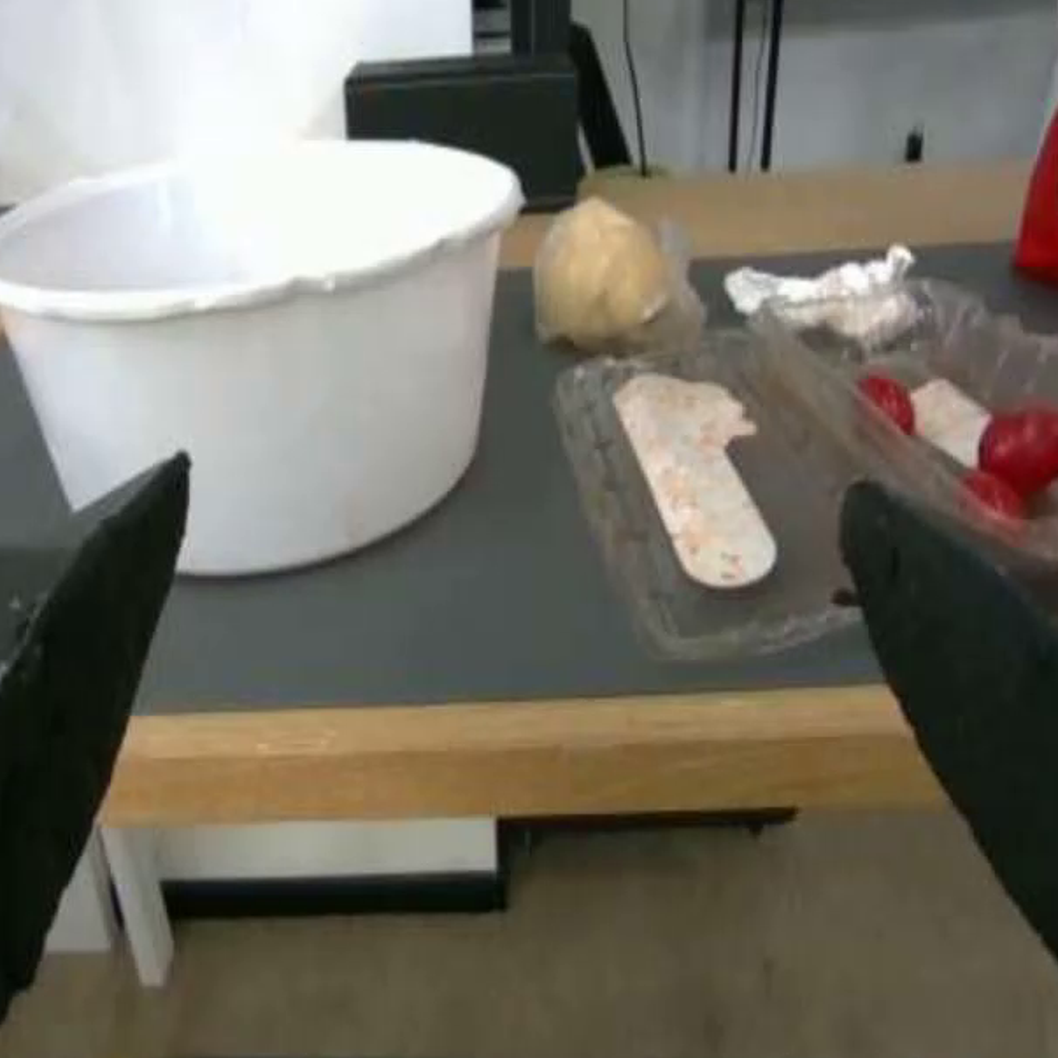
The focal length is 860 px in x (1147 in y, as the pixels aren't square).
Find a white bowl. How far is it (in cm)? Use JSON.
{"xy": [253, 339], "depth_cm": 28.1}
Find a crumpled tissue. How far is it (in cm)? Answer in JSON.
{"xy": [834, 292], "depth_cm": 48.2}
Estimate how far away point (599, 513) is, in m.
0.355
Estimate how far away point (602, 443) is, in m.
0.401
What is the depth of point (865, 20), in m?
2.957
